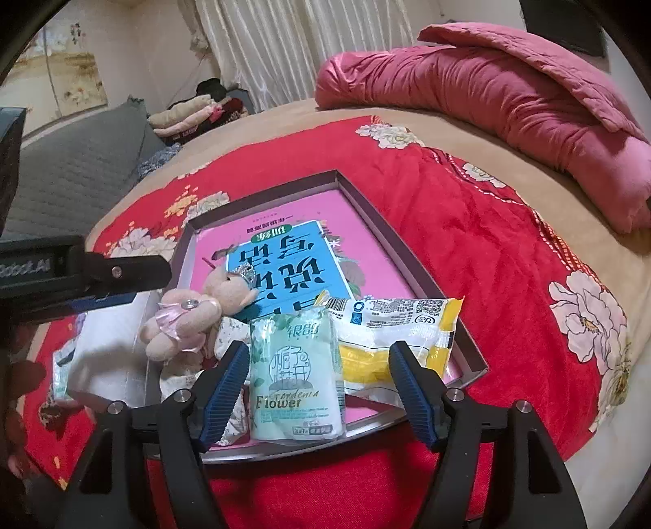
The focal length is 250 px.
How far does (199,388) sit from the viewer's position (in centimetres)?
7.6

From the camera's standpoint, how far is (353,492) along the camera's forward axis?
10.1 cm

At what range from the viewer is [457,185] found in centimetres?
28.0

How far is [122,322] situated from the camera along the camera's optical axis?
0.534ft

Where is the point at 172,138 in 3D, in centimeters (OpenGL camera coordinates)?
(-113.4, 106.5, -144.5)

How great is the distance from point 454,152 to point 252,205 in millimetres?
375

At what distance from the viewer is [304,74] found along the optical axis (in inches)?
78.82

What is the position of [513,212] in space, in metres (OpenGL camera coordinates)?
(0.230, 0.079, -0.229)

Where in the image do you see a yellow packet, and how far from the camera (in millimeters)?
[391, 322], 151 millimeters

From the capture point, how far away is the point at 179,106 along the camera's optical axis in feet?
4.376

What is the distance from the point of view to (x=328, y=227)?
0.279m

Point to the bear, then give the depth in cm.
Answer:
(195, 313), 17.0 cm

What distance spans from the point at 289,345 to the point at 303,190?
0.251 metres

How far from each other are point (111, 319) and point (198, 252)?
0.160 m

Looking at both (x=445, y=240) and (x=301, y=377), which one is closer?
(x=301, y=377)

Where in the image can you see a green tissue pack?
(295, 366)

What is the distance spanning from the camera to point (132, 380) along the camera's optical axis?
0.473 feet

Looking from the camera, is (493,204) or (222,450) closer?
(222,450)

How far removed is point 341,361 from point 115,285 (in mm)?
129

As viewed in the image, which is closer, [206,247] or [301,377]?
[301,377]
